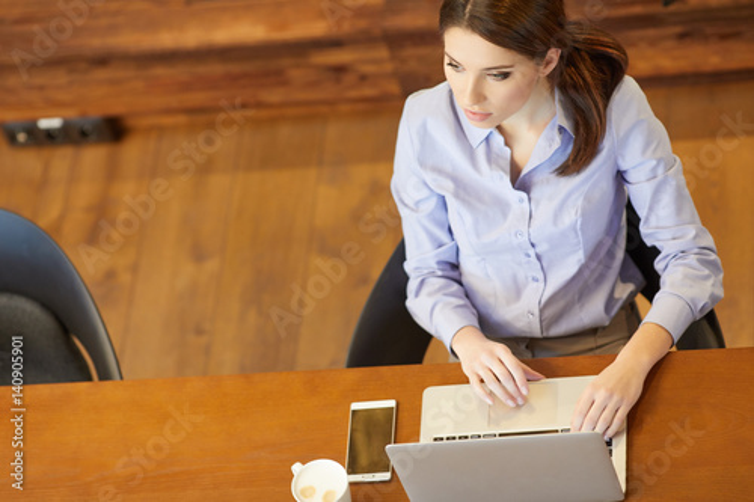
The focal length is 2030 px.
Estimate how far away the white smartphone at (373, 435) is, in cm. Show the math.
Edge pixels: (373, 400), (367, 482)
Physical size across the view ≈ 12.7 cm
Apparent size = √((373 - 367)² + (482 - 400)²) = 82 px
Distance = focal length × physical size / apparent size = 2030 × 12.7 / 82 = 314.4 cm
